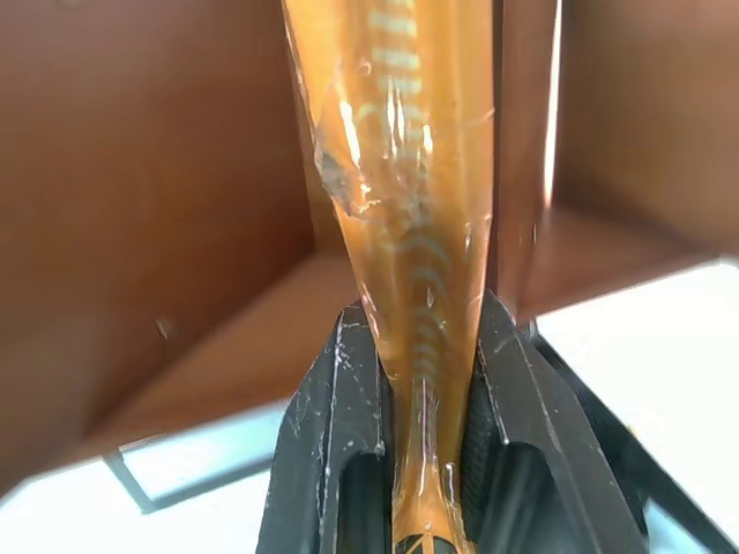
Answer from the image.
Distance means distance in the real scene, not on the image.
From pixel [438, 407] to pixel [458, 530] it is 2.3 centimetres.
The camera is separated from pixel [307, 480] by 5.8 centimetres.
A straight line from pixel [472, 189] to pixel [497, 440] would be 3.4 centimetres long.
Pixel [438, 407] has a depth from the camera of 6.9 centimetres.
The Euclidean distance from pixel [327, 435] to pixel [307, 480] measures 0.6 centimetres.
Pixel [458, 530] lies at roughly 7.5 centimetres from the camera.
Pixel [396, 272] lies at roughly 6.3 centimetres from the camera.
